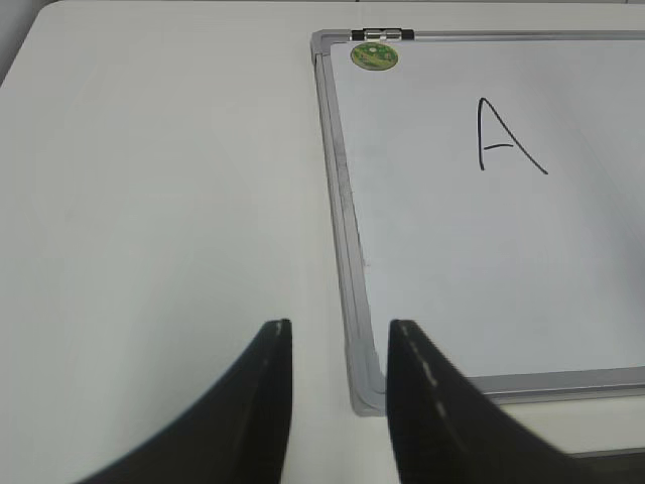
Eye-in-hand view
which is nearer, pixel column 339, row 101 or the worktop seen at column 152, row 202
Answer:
The worktop seen at column 152, row 202 is in front.
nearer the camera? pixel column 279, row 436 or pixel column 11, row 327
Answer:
Pixel column 279, row 436.
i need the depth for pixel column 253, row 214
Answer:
Maybe 41.5 cm.
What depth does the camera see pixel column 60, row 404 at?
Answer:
The depth is 30.4 cm.
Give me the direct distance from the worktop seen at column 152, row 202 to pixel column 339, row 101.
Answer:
Around 21.9 cm.
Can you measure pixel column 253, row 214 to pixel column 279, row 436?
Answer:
Around 32.4 cm.
